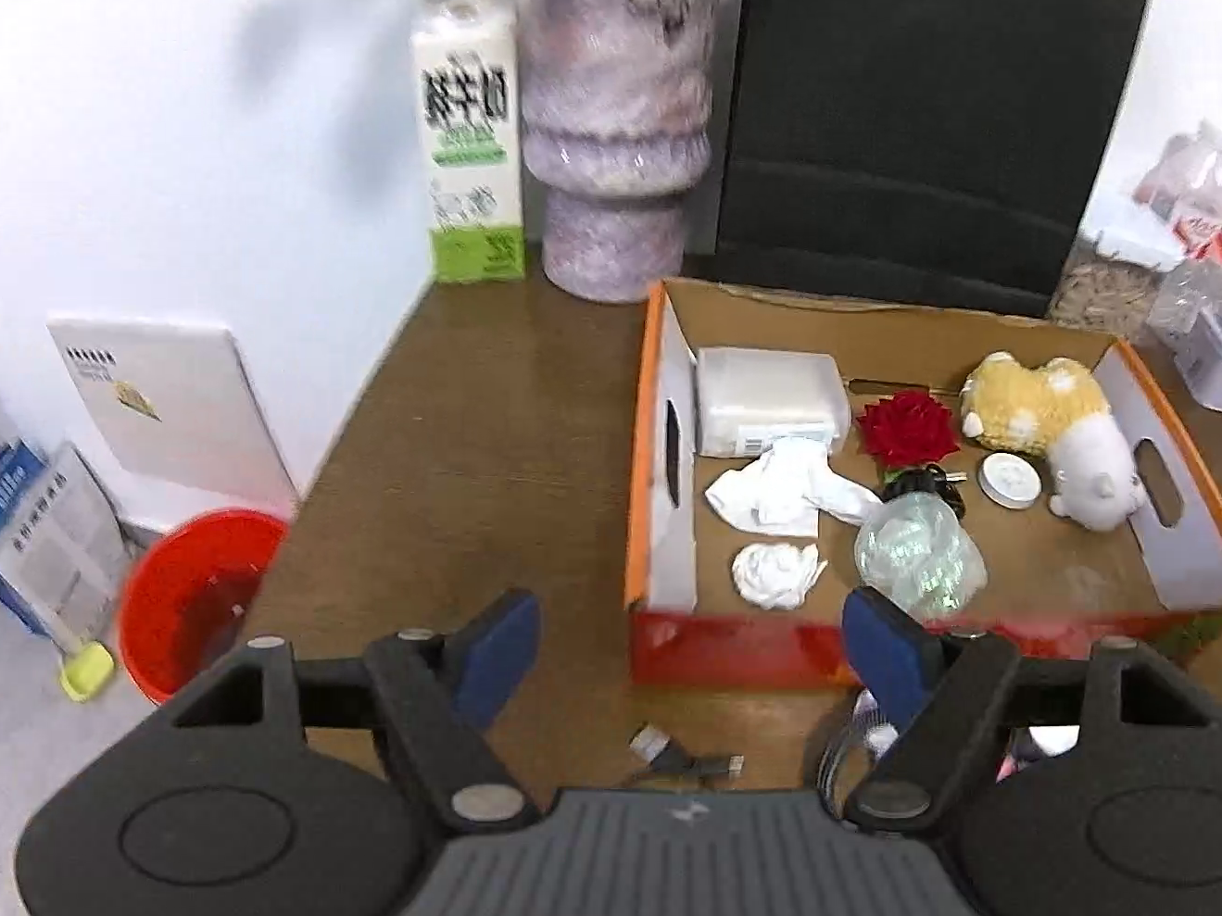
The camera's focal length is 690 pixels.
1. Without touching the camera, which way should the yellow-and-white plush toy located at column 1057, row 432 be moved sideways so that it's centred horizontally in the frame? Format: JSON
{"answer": "left"}
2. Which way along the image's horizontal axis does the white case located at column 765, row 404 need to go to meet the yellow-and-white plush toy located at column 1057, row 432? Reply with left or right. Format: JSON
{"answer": "right"}
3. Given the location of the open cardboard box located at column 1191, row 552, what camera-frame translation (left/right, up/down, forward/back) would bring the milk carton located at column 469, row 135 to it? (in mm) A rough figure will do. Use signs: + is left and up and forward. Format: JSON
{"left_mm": -448, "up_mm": -277, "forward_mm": -111}
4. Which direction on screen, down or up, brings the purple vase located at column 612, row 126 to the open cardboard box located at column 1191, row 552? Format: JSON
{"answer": "down"}
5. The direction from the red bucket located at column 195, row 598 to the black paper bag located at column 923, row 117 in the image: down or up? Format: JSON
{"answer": "up"}
